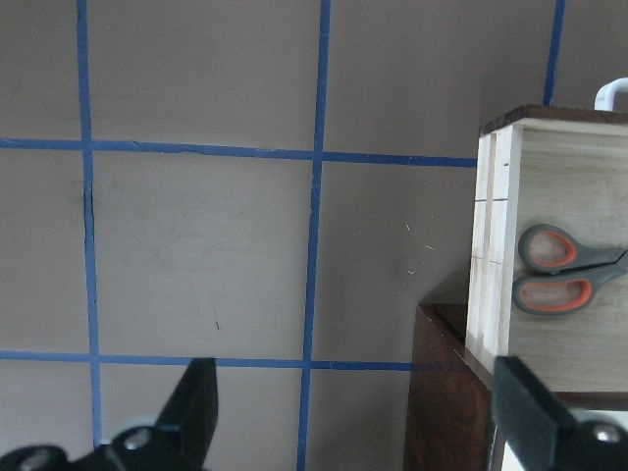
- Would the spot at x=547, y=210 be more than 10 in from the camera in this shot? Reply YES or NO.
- YES
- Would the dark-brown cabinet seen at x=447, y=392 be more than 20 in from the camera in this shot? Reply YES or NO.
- NO
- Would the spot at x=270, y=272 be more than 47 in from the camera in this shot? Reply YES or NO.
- NO
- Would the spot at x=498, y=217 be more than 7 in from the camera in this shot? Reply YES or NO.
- YES
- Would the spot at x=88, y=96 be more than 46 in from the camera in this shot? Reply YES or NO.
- NO
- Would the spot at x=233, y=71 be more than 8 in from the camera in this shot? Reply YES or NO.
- YES
